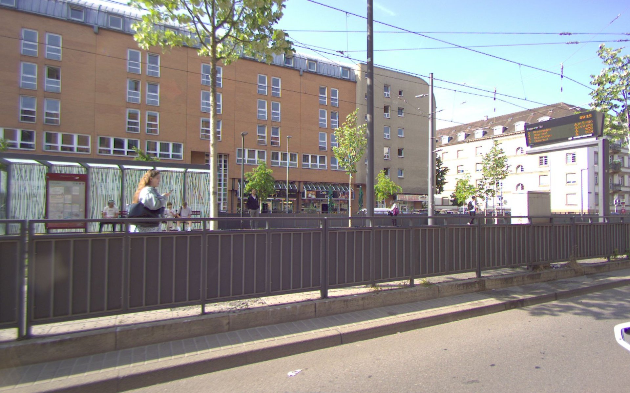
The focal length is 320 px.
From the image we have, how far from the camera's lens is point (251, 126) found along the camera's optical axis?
35.9 metres

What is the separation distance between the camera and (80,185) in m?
12.7

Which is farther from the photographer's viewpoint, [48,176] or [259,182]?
[259,182]

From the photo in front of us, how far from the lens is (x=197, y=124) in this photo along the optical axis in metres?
33.4

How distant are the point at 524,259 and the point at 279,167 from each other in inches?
1290

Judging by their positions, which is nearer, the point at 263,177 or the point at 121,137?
the point at 263,177

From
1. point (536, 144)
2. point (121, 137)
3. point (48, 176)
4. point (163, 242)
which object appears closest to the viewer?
point (163, 242)

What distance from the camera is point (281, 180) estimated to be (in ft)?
125

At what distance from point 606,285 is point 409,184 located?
40.3 metres

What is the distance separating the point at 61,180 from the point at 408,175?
3985cm

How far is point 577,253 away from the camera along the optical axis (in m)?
6.64

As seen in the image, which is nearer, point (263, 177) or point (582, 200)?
point (263, 177)

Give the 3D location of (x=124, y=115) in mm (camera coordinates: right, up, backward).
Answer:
(-18277, 7659, -30650)

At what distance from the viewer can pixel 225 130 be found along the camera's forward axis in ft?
114

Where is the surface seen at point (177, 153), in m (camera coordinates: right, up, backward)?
(-14.59, 4.59, -33.67)

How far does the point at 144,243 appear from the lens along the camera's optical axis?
122 inches

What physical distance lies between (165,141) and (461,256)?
117ft

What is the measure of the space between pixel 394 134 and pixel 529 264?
3978cm

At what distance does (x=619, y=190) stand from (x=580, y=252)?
221 feet

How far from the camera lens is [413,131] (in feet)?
150

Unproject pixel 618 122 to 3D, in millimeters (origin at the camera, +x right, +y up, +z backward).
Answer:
(8990, 2202, -9666)

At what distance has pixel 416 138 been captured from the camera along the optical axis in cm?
4587

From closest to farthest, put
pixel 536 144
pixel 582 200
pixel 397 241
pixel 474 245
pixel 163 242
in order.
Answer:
pixel 163 242
pixel 397 241
pixel 474 245
pixel 536 144
pixel 582 200
